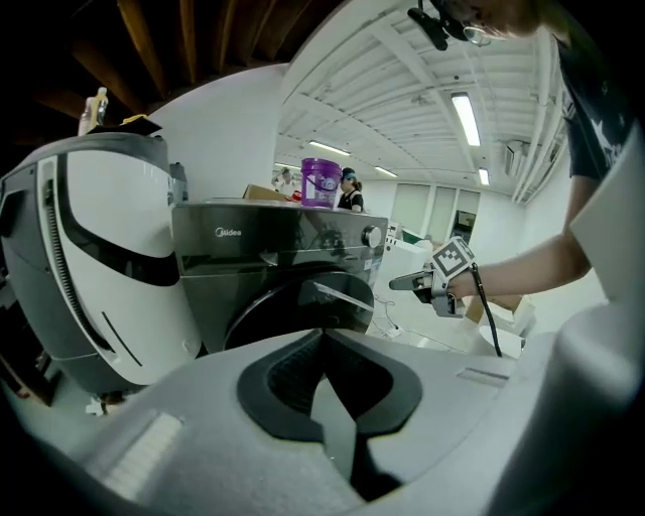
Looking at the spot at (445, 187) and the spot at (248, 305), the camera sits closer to the spot at (248, 305).
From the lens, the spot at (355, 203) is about 1.54 m away.
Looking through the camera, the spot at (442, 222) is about 4.32 m away.
